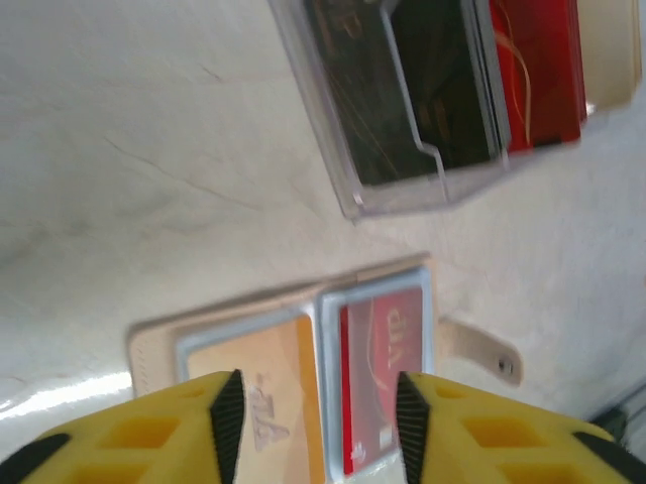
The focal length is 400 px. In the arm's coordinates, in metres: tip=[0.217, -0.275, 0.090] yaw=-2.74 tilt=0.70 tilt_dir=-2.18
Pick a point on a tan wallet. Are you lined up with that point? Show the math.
Tan wallet: at (151, 345)
Spot straight below the gripper: (206, 318)
Gap right in the picture ≈ -0.020 m
Gap up in the picture ≈ -0.007 m
Picture right, in the arm's axes = (cos(yaw), sin(yaw)) = (cos(-2.74), sin(-2.74)) = (-0.920, -0.391)
Picture up, in the arm's axes = (-sin(yaw), cos(yaw)) = (0.391, -0.920)
Move = gap right * picture right + gap up * picture up = -0.020 * (-0.920, -0.391) + (-0.007) * (0.391, -0.920) = (0.016, 0.014) m
New position = tip + move = (0.217, -0.275) + (0.016, 0.014) = (0.233, -0.261) m
Length of the move = sqrt(0.016^2 + 0.014^2) = 0.021 m
Lined up (within 0.02 m)? 0.021 >= 0.02, so no
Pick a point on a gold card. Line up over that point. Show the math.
Gold card: at (267, 381)
Spot straight below the gripper: (206, 318)
Gap right in the picture ≈ 0.022 m
Gap up in the picture ≈ -0.028 m
Picture right, in the arm's axes = (cos(yaw), sin(yaw)) = (cos(-2.74), sin(-2.74)) = (-0.920, -0.391)
Picture up, in the arm's axes = (-sin(yaw), cos(yaw)) = (0.391, -0.920)
Move = gap right * picture right + gap up * picture up = 0.022 * (-0.920, -0.391) + (-0.028) * (0.391, -0.920) = (-0.031, 0.017) m
New position = tip + move = (0.217, -0.275) + (-0.031, 0.017) = (0.186, -0.258) m
Length of the move = sqrt((-0.031)^2 + 0.017^2) = 0.035 m
Lined up before the move (within 0.02 m)? 0.035 >= 0.02, so no
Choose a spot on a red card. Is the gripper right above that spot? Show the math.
Red card: at (390, 368)
Spot straight below the gripper: (206, 318)
Gap right in the picture ≈ 0.088 m
Gap up in the picture ≈ -0.038 m
Picture right, in the arm's axes = (cos(yaw), sin(yaw)) = (cos(-2.74), sin(-2.74)) = (-0.920, -0.391)
Picture up, in the arm's axes = (-sin(yaw), cos(yaw)) = (0.391, -0.920)
Move = gap right * picture right + gap up * picture up = 0.088 * (-0.920, -0.391) + (-0.038) * (0.391, -0.920) = (-0.096, 0.001) m
New position = tip + move = (0.217, -0.275) + (-0.096, 0.001) = (0.121, -0.274) m
Length of the move = sqrt((-0.096)^2 + 0.001^2) = 0.096 m
Lined up (within 0.02 m)? 0.096 >= 0.02, so no
